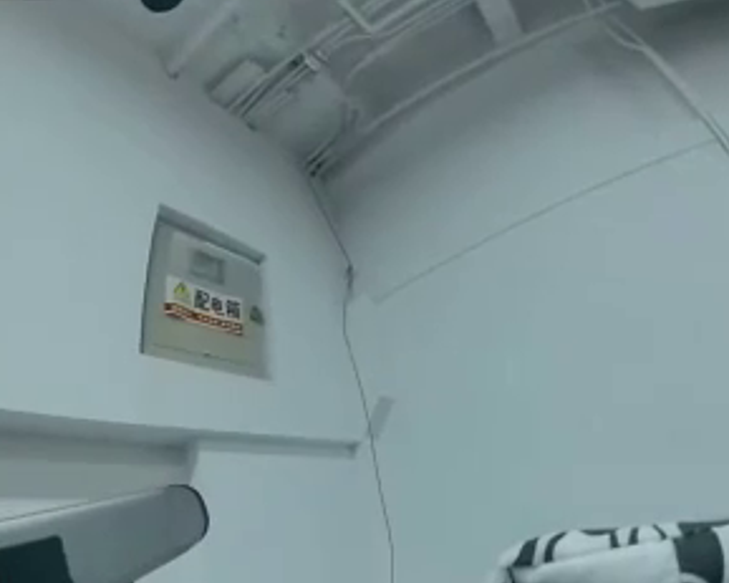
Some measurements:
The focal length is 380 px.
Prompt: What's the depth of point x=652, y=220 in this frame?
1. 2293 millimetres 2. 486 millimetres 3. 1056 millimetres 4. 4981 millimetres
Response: 3. 1056 millimetres

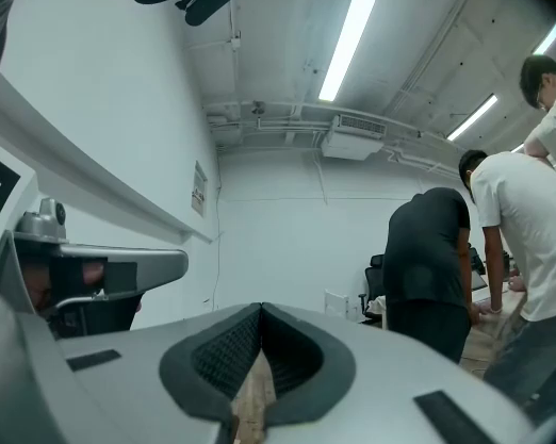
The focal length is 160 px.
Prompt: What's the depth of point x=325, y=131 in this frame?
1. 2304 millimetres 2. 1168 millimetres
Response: 1. 2304 millimetres

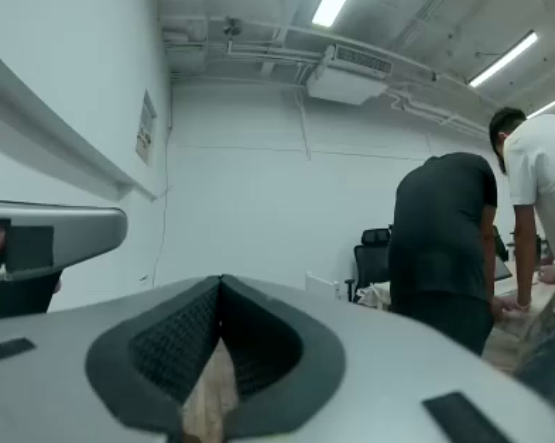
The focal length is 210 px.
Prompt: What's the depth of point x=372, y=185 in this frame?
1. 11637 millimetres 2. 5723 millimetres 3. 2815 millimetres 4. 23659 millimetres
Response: 3. 2815 millimetres

